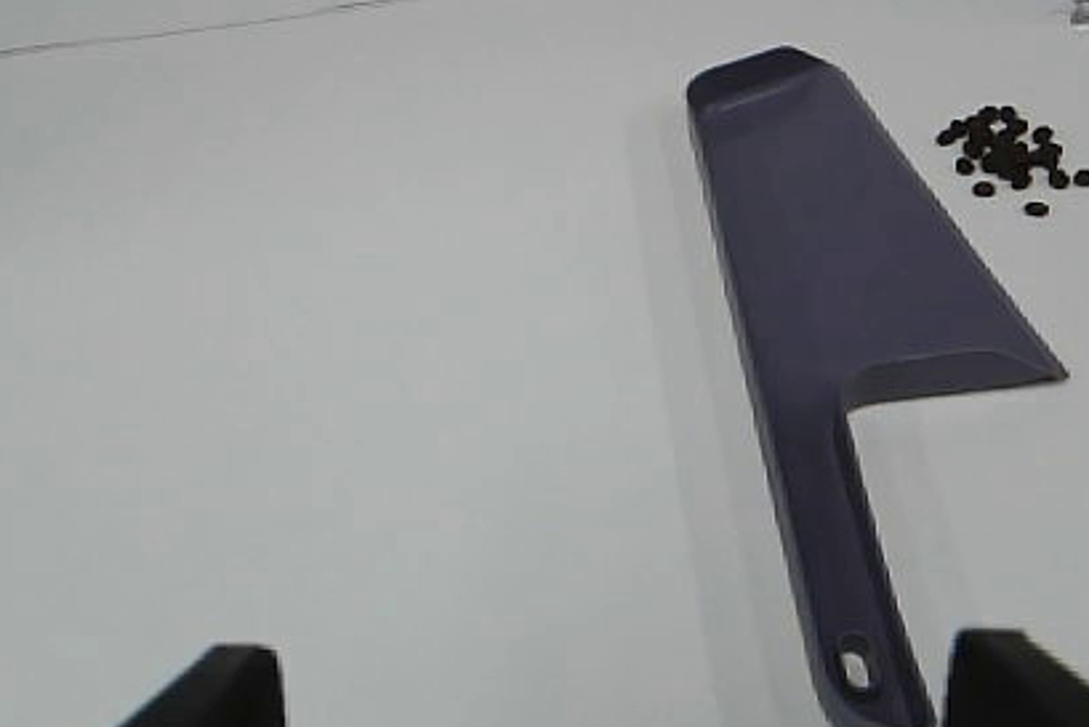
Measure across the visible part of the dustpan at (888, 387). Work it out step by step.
Actual size ≈ 11.4 cm
Edges: (755, 417), (1049, 352)
Apparent size = √((1049 − 755)² + (417 − 352)²) = 301 px
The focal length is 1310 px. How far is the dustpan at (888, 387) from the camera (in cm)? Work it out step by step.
Depth = focal length × actual size / apparent size = 1310 × 11.4 / 301 = 49.6 cm
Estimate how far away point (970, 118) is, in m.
0.584
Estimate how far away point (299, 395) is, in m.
0.501
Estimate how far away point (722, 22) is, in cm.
64.5
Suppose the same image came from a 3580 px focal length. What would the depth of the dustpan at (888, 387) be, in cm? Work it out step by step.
Depth = focal length × actual size / apparent size = 3580 × 11.4 / 301 = 135.6 cm
